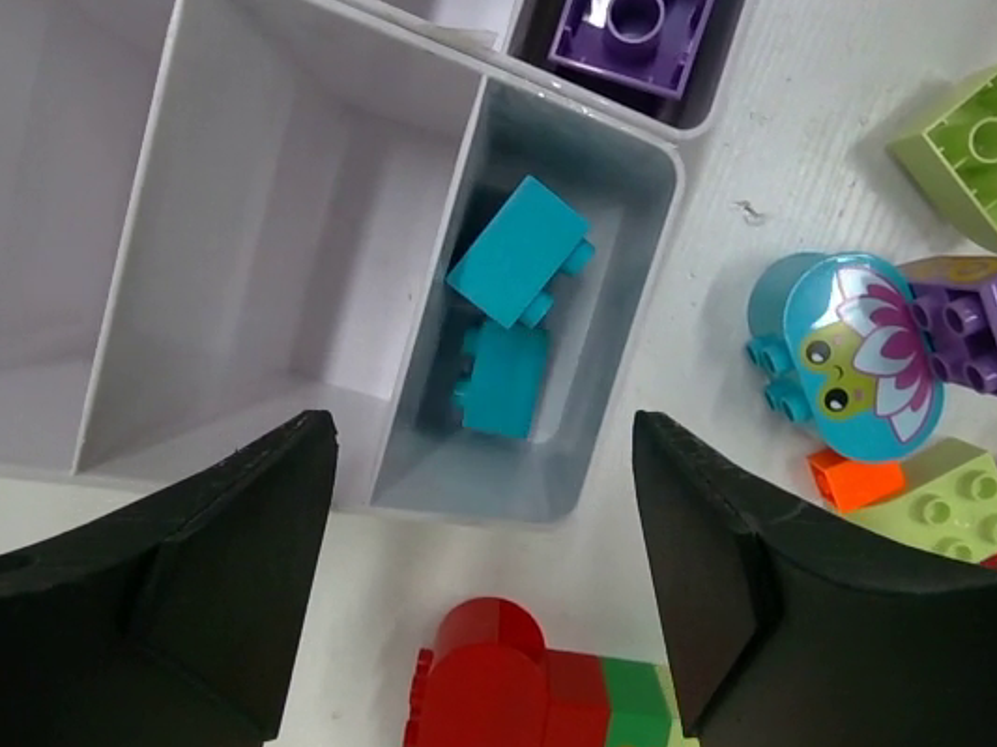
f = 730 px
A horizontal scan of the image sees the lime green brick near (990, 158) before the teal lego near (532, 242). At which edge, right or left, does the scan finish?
Left
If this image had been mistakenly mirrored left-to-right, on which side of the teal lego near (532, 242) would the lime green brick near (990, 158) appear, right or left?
Left
